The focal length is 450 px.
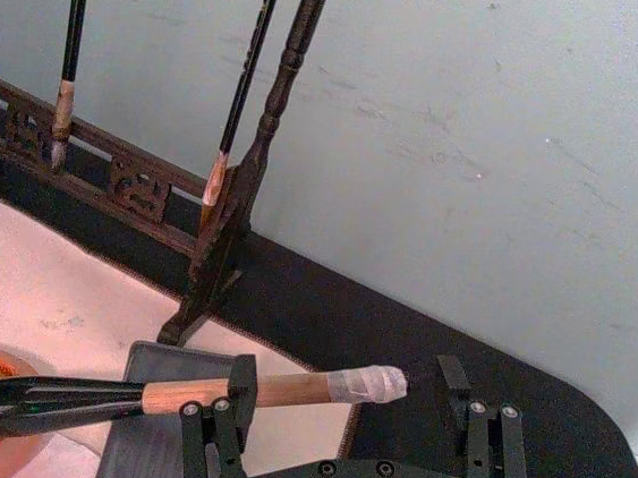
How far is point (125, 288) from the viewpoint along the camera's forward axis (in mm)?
341

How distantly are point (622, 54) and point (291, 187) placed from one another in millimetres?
309

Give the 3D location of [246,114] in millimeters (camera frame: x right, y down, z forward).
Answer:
(-73, -126, 451)

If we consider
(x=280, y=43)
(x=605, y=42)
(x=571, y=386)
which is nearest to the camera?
(x=605, y=42)

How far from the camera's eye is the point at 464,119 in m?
0.393

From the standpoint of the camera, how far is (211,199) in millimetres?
291

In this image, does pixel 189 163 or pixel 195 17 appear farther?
pixel 189 163

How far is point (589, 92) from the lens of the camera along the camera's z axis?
0.357 meters

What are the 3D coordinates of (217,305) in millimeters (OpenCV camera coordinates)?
(-79, 52, 350)

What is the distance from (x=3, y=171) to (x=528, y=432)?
517 mm

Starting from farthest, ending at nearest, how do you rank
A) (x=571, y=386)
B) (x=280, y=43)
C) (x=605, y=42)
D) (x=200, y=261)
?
(x=571, y=386), (x=280, y=43), (x=605, y=42), (x=200, y=261)

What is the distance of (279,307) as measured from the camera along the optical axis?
394 mm

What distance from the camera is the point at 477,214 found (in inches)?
16.59

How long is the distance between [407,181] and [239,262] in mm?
179

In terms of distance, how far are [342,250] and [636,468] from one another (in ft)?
1.050

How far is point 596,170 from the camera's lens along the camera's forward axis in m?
0.377

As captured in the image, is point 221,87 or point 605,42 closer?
point 605,42

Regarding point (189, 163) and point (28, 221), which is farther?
point (189, 163)

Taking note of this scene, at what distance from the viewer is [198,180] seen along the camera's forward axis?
298 mm

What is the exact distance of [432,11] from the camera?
1.207 feet

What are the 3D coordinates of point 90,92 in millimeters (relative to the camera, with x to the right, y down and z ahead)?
(-255, -164, 493)

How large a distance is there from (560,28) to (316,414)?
1.145 ft

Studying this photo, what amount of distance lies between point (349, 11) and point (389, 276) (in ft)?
0.851
